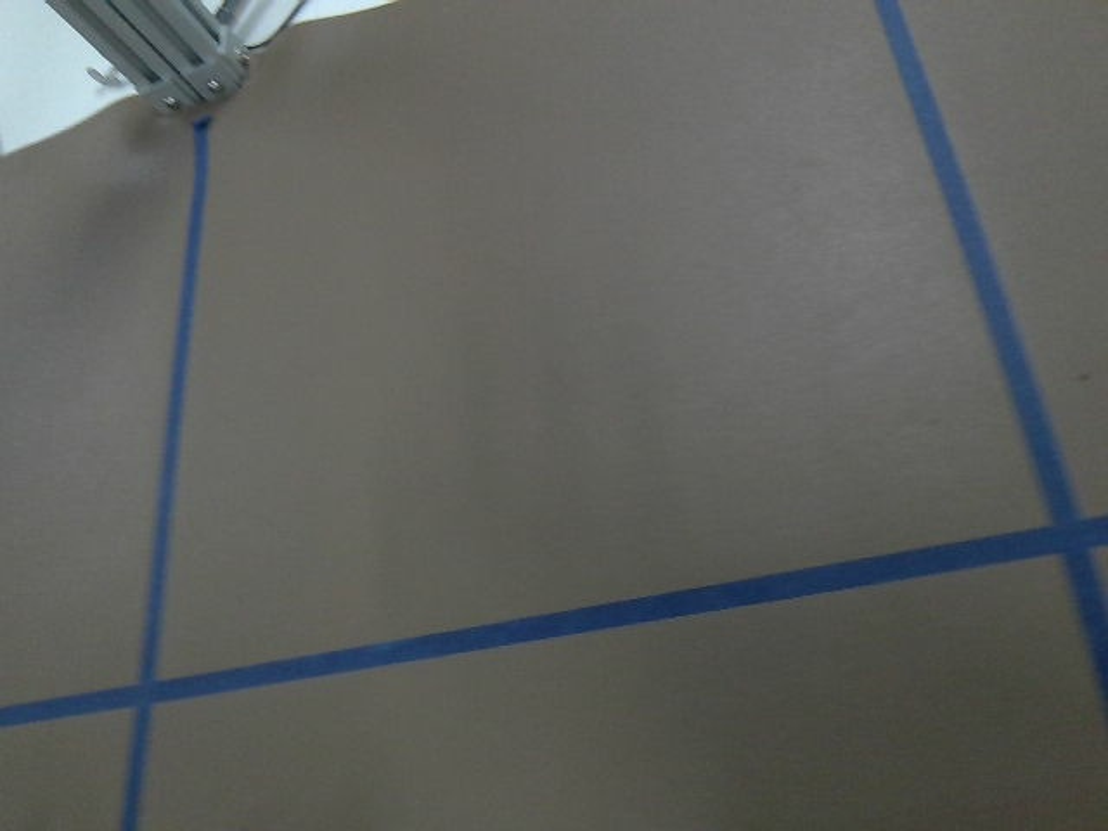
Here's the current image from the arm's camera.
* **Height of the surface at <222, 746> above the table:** 0.0 cm
